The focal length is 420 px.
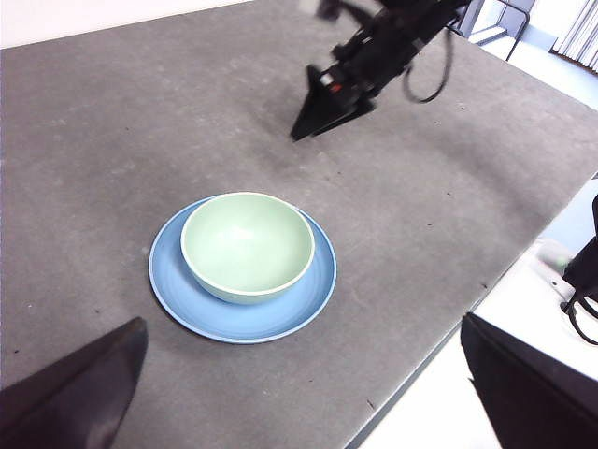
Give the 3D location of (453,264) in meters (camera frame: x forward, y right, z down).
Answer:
(0.540, 0.187, 0.050)

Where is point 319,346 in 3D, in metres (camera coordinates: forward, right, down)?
(0.436, 0.013, 0.125)

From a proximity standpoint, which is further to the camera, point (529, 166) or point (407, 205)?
point (529, 166)

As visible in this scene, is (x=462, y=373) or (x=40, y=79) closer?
(x=462, y=373)

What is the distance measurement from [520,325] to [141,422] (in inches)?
16.28

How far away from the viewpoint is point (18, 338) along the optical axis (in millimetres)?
391

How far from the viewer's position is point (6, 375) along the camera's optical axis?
367mm

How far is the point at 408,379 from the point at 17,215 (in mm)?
463

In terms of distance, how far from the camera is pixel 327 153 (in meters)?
0.647

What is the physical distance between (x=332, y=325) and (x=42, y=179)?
39.3cm

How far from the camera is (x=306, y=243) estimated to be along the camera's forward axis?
0.476 meters

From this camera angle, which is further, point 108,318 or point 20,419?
point 108,318

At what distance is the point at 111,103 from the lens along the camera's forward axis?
2.111 feet

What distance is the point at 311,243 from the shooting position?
47.0cm

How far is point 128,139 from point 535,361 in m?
0.605

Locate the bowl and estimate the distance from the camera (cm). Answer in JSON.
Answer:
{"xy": [248, 246], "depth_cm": 50.4}

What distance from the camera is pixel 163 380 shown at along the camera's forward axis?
38.7 cm

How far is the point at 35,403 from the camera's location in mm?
79

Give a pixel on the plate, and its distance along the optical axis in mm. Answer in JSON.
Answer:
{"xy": [314, 299], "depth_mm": 456}
